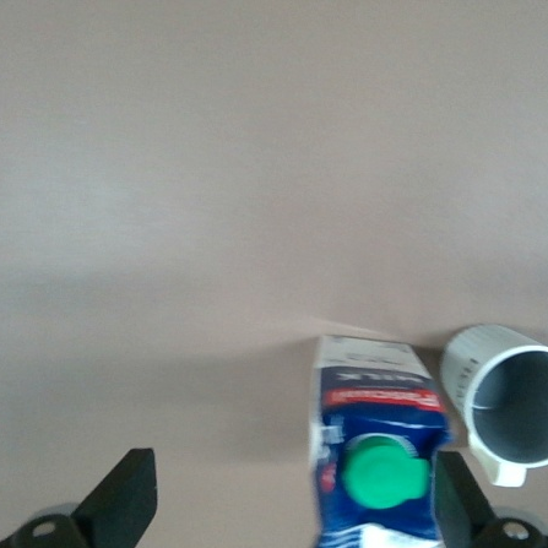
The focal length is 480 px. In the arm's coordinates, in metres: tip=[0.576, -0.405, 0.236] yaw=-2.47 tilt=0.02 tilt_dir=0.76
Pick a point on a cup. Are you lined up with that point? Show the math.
Cup: pixel (521, 395)
Where the gripper would land: (320, 348)
Error right in the picture ~ 0.164 m
Error up in the picture ~ -0.040 m
Picture right, in the arm's axes = (cos(yaw), sin(yaw)) = (cos(-2.47), sin(-2.47)) = (-0.783, -0.622)
Picture up, in the arm's axes = (-sin(yaw), cos(yaw)) = (0.622, -0.783)
Move = error right * picture right + error up * picture up = 0.164 * (-0.783, -0.622) + (-0.040) * (0.622, -0.783) = (-0.153, -0.071) m
Goal = tip + move = (0.576, -0.405) + (-0.153, -0.071) = (0.423, -0.476) m
Distance to move = sqrt((-0.153)**2 + (-0.071)**2) = 0.169 m
Lined up (within 0.02 m)? 0.169 >= 0.02, so no
